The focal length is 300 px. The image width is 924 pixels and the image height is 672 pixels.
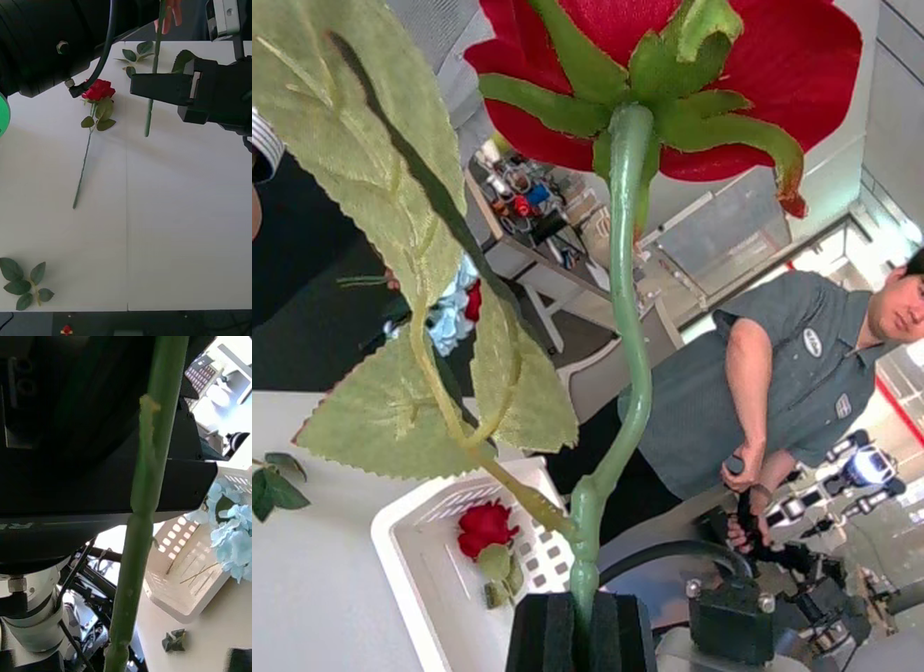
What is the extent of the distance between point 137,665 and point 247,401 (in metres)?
2.776

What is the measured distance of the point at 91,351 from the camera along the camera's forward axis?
6.3cm

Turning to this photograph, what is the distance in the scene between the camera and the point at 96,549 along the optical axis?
127.3 centimetres

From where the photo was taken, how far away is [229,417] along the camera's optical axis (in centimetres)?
329.1

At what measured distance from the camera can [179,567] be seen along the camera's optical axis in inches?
33.58

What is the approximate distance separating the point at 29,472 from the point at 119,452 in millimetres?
31

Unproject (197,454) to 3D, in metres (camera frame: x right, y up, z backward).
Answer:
(0.028, 0.020, -0.121)

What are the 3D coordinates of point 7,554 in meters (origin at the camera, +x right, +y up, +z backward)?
(-0.047, -0.020, -0.118)

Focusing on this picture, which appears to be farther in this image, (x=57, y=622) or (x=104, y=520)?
(x=57, y=622)

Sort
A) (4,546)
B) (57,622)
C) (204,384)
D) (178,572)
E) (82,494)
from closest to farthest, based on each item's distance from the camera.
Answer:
(82,494), (4,546), (57,622), (178,572), (204,384)

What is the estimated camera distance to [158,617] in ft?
2.675

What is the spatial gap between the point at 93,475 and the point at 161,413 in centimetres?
3.6

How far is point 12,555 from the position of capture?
120mm

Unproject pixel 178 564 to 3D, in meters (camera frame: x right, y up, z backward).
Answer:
(0.149, -0.174, -0.869)

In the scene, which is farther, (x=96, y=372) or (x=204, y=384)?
(x=204, y=384)

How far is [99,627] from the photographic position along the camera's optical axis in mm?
2487

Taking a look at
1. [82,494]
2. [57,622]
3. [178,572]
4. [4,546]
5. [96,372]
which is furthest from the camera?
[178,572]

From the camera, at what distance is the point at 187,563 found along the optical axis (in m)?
0.829

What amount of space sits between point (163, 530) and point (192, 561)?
124 millimetres

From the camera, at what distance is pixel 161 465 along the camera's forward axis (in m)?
0.067

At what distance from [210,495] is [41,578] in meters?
0.551

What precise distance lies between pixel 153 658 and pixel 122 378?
2.538 ft
